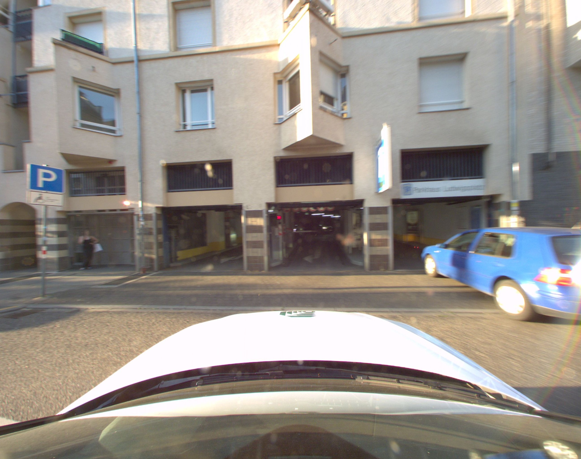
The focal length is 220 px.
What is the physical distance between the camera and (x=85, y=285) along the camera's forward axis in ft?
20.1

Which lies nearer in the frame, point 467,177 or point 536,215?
point 536,215

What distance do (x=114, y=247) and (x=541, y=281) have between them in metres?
13.1

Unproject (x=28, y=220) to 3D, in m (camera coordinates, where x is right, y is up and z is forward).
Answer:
(-11.52, 0.34, 9.40)

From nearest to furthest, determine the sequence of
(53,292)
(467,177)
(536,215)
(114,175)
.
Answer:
(53,292), (536,215), (467,177), (114,175)

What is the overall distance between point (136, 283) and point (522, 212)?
37.8 ft

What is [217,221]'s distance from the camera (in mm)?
12480

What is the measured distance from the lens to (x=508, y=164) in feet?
21.1

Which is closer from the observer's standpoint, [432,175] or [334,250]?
[432,175]

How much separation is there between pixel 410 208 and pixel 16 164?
18.9 metres

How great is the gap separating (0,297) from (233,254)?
7.40m

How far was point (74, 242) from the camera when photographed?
381 inches

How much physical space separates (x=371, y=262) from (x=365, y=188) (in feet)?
7.67

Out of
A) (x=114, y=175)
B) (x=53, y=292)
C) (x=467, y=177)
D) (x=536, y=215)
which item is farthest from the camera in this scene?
(x=114, y=175)

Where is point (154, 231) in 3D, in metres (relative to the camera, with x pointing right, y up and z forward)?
(-4.95, -0.11, 7.67)

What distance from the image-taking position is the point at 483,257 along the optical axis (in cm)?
406

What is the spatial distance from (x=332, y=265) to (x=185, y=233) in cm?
854

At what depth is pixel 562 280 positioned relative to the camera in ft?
9.60

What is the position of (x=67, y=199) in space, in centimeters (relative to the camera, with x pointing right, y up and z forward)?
(-587, 72, 561)

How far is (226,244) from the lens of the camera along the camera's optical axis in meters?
14.3

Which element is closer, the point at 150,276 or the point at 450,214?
the point at 150,276

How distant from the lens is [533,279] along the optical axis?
3152 mm

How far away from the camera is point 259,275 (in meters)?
6.84
